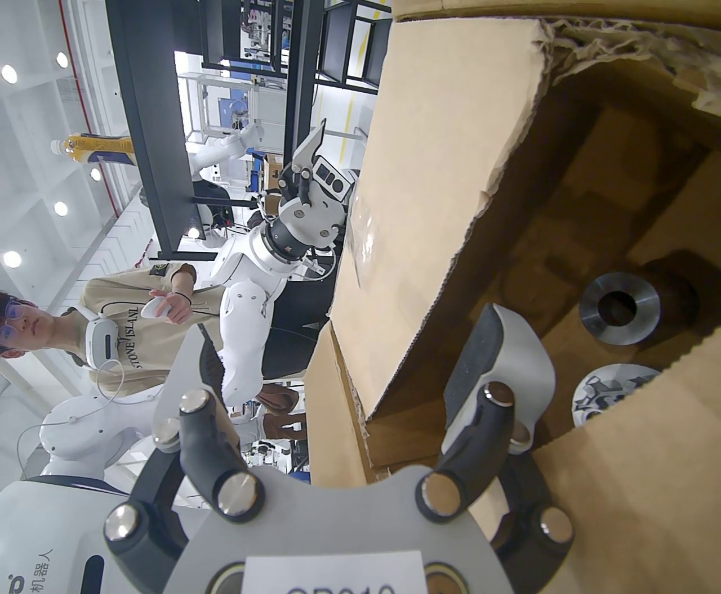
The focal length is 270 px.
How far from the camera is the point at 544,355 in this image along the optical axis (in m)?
0.08

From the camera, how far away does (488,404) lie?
2.77 inches

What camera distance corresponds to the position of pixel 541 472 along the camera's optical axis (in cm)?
7.3

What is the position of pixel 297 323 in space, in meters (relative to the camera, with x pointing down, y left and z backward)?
(0.110, 0.187, -0.882)

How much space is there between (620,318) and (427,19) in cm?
17.1

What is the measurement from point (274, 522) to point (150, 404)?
61.4 centimetres

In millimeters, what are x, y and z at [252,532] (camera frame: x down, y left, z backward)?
(48, 20, -51)

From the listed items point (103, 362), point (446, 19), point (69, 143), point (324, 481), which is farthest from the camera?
point (103, 362)

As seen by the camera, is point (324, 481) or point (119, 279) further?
point (119, 279)

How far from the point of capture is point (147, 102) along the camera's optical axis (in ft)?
1.69

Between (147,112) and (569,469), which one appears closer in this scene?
(569,469)

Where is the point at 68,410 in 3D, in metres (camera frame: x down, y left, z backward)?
(0.202, 0.482, -0.423)

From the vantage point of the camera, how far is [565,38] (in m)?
0.06

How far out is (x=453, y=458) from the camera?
63mm

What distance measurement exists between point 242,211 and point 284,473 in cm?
148.6

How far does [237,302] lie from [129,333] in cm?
61.7

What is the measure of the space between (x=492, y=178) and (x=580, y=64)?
0.112 ft

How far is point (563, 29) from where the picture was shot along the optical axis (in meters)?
0.06

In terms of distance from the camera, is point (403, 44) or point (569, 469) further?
point (403, 44)

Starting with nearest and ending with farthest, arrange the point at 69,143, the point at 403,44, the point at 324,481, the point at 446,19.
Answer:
the point at 446,19 < the point at 403,44 < the point at 324,481 < the point at 69,143

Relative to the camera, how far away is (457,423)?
0.08m

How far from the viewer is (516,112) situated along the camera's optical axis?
6.9 centimetres

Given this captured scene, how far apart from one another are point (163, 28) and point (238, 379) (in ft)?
2.57
